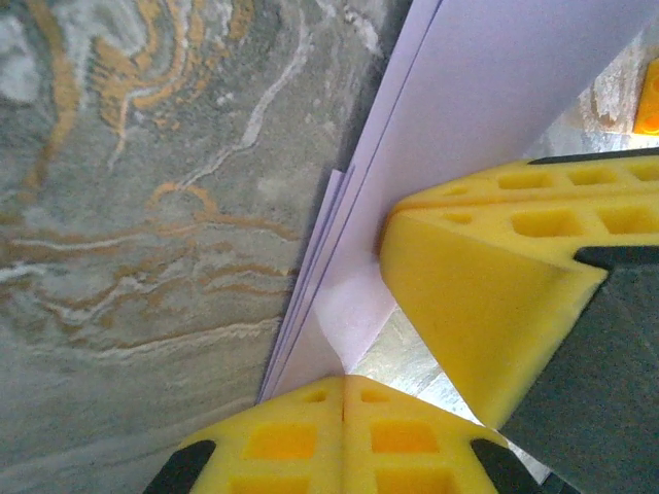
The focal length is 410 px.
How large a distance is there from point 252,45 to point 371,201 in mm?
36

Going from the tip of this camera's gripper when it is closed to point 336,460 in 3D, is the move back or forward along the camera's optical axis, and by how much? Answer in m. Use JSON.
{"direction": "back", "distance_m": 0.035}

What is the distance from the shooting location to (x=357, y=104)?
7.3cm

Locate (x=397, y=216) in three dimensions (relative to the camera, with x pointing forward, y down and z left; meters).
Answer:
(0.079, -0.006, -0.012)

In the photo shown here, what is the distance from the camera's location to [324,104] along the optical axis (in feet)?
0.222

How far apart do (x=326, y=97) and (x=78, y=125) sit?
0.037 m

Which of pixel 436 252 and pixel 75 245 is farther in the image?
pixel 436 252

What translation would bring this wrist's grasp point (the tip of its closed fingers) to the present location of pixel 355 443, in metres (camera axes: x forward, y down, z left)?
(-0.031, -0.005, -0.002)

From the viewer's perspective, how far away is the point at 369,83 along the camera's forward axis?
73mm

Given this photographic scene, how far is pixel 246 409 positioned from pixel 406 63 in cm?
7.2

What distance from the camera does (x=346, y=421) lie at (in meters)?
0.068

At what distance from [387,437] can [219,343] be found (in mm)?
34

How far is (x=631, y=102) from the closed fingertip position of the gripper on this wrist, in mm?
181

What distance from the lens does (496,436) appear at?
0.207ft

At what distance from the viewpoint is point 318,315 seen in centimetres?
8.1

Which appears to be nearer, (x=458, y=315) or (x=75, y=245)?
(x=75, y=245)

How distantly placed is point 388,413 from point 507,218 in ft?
0.131

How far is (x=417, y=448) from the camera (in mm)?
70

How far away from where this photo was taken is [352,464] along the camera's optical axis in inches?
2.21

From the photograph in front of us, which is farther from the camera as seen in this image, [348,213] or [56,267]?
[348,213]

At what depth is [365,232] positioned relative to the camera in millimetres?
82

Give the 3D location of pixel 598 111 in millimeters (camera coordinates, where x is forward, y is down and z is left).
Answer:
(152, -52, -101)

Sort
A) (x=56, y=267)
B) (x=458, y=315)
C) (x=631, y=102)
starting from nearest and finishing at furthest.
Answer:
(x=56, y=267) < (x=458, y=315) < (x=631, y=102)

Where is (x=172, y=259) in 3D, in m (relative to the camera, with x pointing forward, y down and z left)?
(0.058, 0.002, 0.023)

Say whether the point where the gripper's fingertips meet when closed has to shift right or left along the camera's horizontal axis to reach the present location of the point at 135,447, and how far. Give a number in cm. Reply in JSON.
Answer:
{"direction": "left", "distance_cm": 3.3}

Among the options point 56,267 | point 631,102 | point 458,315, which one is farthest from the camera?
point 631,102

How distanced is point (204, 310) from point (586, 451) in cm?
6.6
